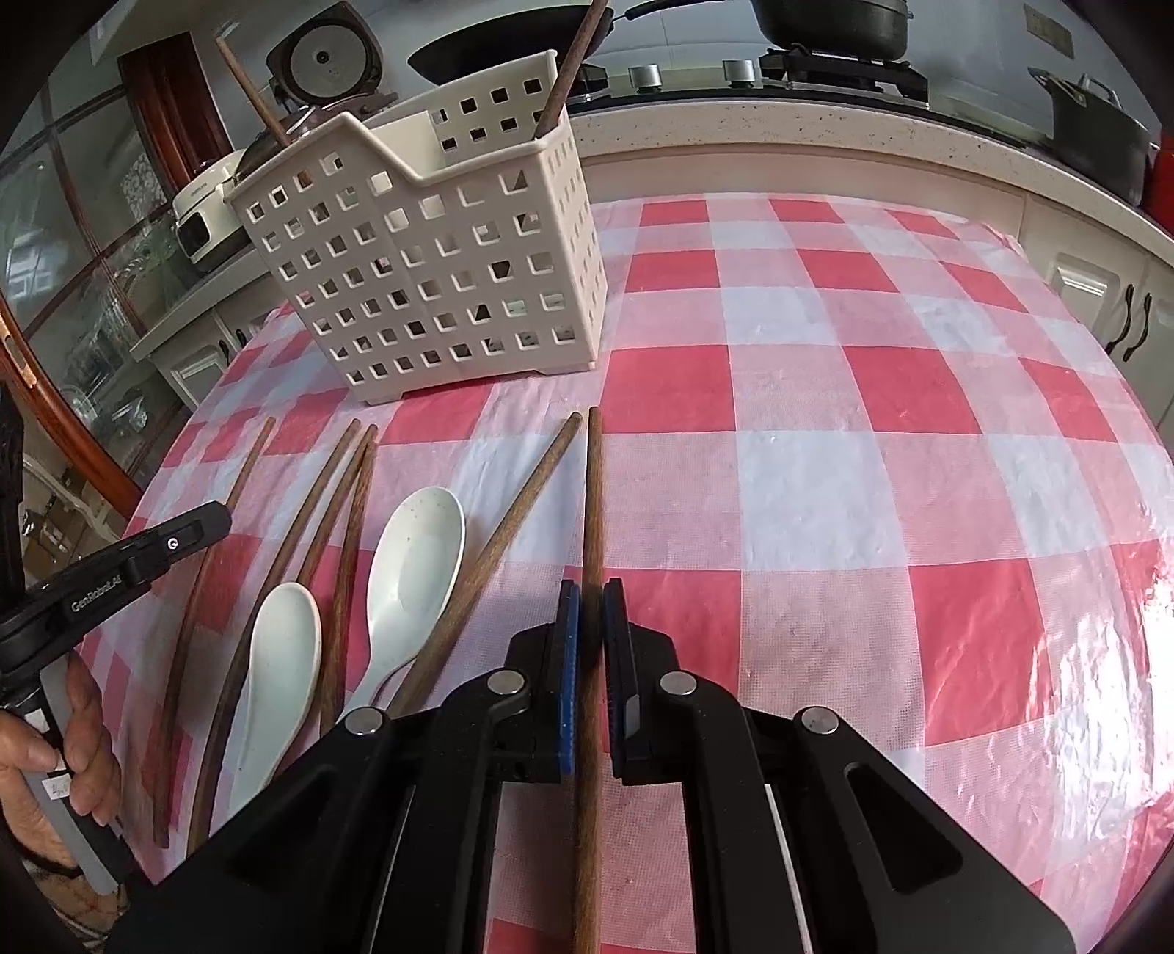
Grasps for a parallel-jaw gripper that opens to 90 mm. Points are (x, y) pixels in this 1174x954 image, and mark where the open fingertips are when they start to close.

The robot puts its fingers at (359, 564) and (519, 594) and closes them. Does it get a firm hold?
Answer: Yes

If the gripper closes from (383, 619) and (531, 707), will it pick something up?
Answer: No

